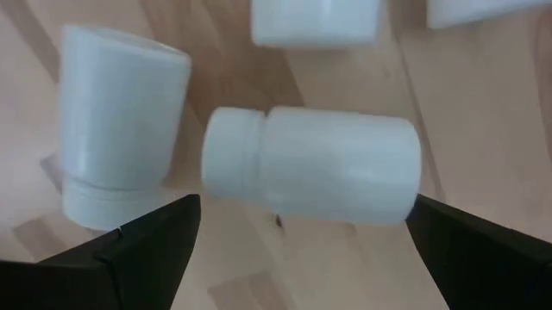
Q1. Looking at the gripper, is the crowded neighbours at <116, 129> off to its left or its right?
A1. Going by the photo, left.

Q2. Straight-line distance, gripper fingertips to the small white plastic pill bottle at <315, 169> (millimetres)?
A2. It measures 25 millimetres.

